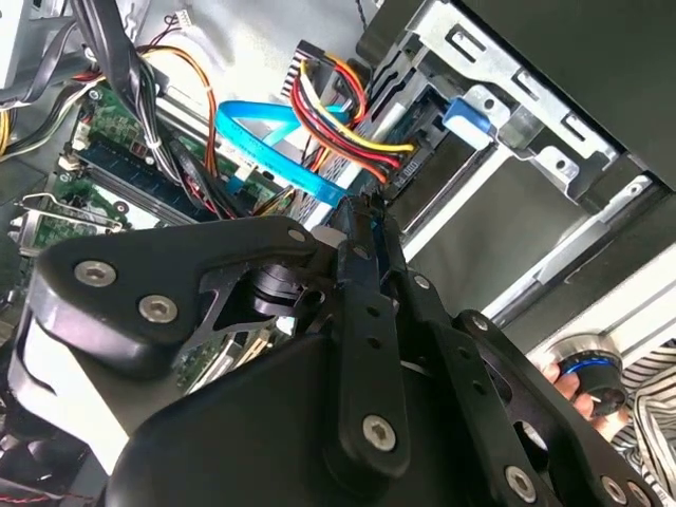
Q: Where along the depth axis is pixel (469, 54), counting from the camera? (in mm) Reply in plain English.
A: From where the picture was taken, pixel (469, 54) is about 121 mm away.
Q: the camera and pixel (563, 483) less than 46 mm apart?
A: no
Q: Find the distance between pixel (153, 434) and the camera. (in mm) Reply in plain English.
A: The z-distance from the camera to pixel (153, 434) is 55 mm.
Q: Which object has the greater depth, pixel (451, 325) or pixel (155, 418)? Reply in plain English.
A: In terms of distance to the camera, between pixel (451, 325) and pixel (155, 418) the larger belongs to pixel (451, 325).
